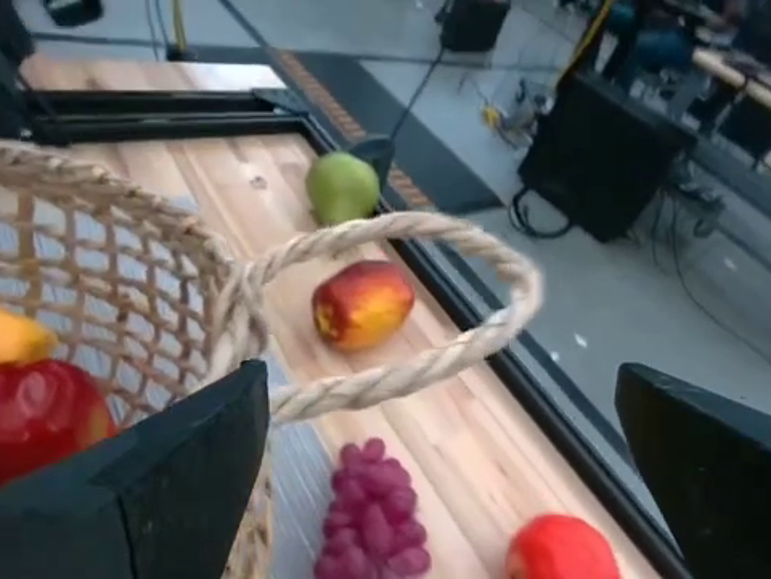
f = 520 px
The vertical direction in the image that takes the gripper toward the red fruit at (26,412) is down.
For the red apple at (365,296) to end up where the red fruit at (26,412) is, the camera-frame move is 0.151 metres left, 0.055 metres down and 0.185 metres back.
